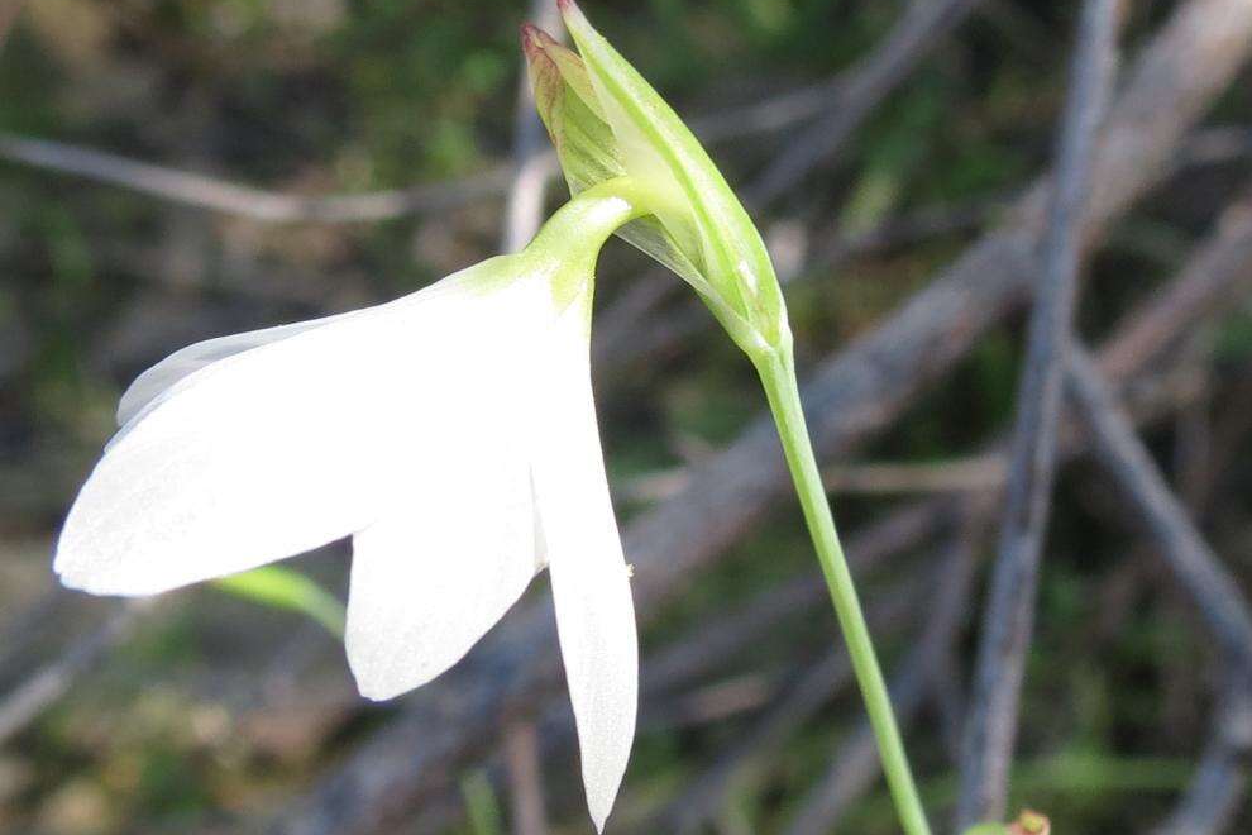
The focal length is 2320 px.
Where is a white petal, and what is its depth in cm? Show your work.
Pixel: (584, 561)
Edge pixels: (562, 320), (603, 821)
Span in the image = sqrt((603 - 562)**2 + (821 - 320)**2) = 503 px
Real span ~ 1.6 cm
Depth = focal length * real span / span in the image = 2320 * 1.6 / 503 = 7.4 cm
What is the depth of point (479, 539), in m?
0.073
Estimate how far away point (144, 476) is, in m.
0.071
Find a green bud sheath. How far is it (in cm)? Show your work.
Pixel: (659, 172)
Edge pixels: (531, 27), (787, 346)
Span in the image = sqrt((787 - 531)**2 + (346 - 27)**2) = 409 px
Real span ~ 1.4 cm
Depth = focal length * real span / span in the image = 2320 * 1.4 / 409 = 7.9 cm
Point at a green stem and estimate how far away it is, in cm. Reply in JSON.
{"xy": [849, 606], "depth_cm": 8.2}
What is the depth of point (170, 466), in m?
0.071
